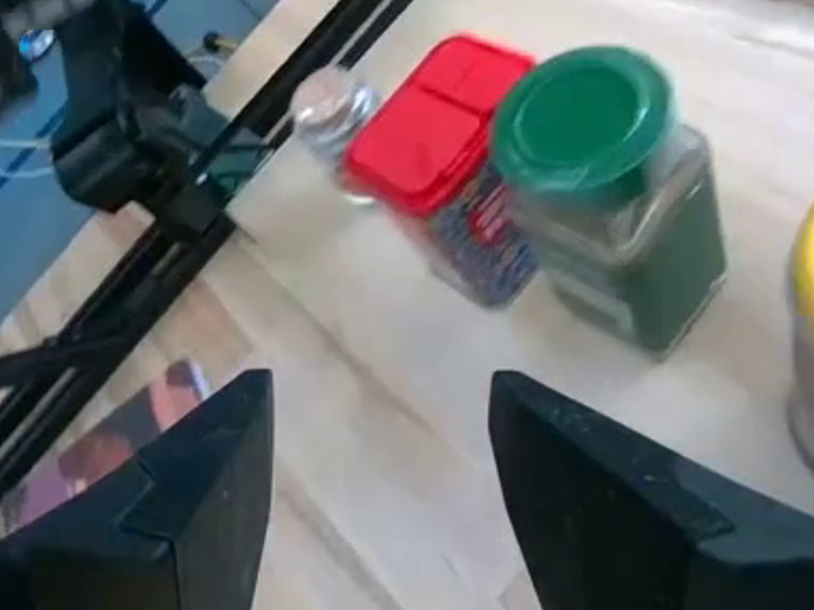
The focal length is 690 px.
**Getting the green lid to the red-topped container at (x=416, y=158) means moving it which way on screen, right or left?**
Left

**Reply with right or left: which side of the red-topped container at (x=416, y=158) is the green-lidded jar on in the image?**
Right

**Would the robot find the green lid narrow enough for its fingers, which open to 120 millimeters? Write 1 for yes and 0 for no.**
1

